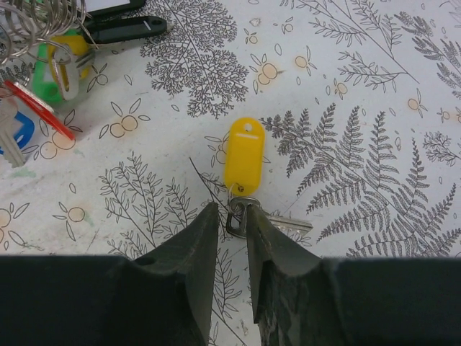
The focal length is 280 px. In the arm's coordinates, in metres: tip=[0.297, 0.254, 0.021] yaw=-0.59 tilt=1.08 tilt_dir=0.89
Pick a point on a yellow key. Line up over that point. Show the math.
Yellow key: at (245, 144)
Where the gripper would land: (227, 213)
Offset right in the picture ≈ 0.010 m
Offset up in the picture ≈ 0.042 m
Picture right, in the arm's axes = (cos(yaw), sin(yaw)) = (cos(-0.59), sin(-0.59)) = (0.831, -0.556)
Picture up, in the arm's axes = (-sin(yaw), cos(yaw)) = (0.556, 0.831)
Move = offset right × picture right + offset up × picture up = 0.010 × (0.831, -0.556) + 0.042 × (0.556, 0.831) = (0.032, 0.029) m
Goal = tip + move = (0.297, 0.254) + (0.032, 0.029) = (0.329, 0.283) m
Distance to move = √(0.032² + 0.029²) = 0.043 m
Lined up before the move (within 0.02 m)? 0.043 ≥ 0.02, so no
